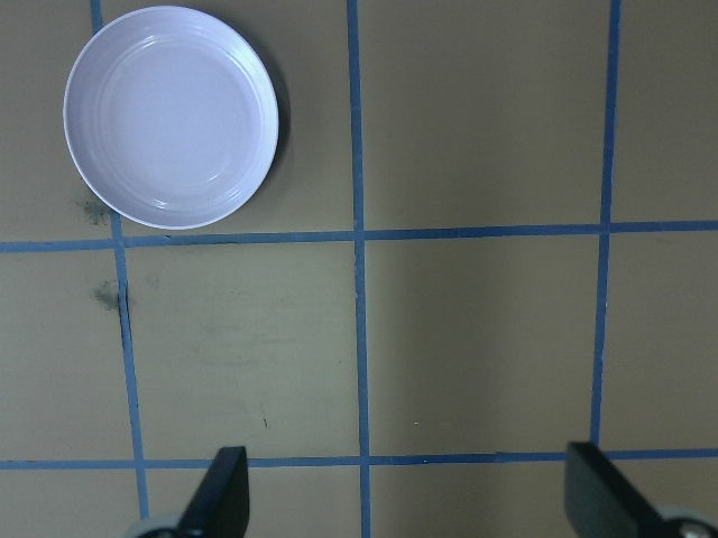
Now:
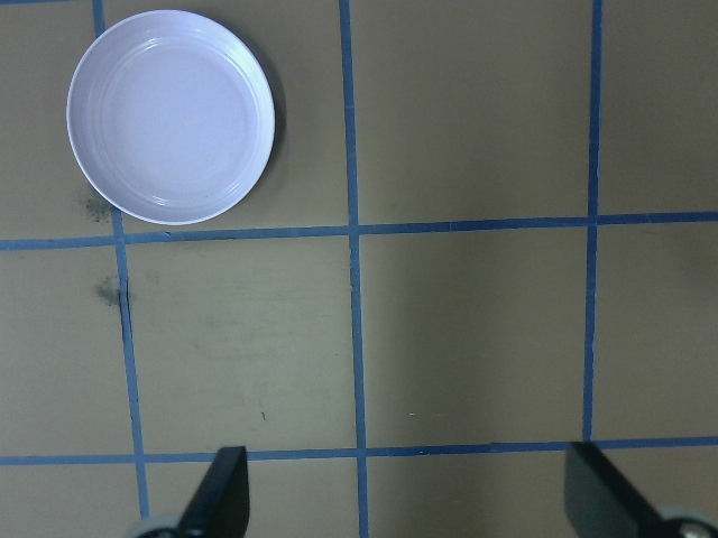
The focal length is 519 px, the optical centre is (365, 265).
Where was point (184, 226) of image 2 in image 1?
[185, 230]
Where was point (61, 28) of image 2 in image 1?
[57, 24]
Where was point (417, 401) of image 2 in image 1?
[422, 410]
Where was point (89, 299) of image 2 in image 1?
[87, 303]
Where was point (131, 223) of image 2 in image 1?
[130, 226]
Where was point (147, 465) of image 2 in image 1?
[147, 471]
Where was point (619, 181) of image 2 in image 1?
[633, 188]
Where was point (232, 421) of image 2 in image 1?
[234, 428]
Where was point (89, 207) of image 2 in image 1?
[87, 210]
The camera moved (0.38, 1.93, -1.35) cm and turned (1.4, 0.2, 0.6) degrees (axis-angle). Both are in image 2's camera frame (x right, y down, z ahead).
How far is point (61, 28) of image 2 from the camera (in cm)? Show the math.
Match in image 1: (57, 24)
Lens distortion: small
With the camera's turn undone = (57, 24) rotated by (-1.4, -0.2, -0.6) degrees = (55, 42)
Shift in y = 42 - 28 = 14 px
Pixels from centre = 42 - 265 = -223 px
Depth = (focal length * move down - pixels from centre * move ahead) / shift = (519 * 1.93 - (-223) * (-1.35)) / 14 = (1001.67 - 301.05) / 14 = 700.62 / 14 = 50.0 cm
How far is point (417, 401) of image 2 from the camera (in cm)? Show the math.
Match in image 1: (422, 410)
Lens distortion: small
With the camera's turn undone = (422, 410) rotated by (-1.4, -0.2, -0.6) degrees = (422, 423)
Shift in y = 423 - 401 = 22 px
Pixels from centre = 423 - 265 = 158 px
Depth = (focal length * move down - pixels from centre * move ahead) / shift = (519 * 1.93 - 158 * (-1.35)) / 22 = (1001.67 - (-213.3)) / 22 = 1214.97 / 22 = 55.2 cm
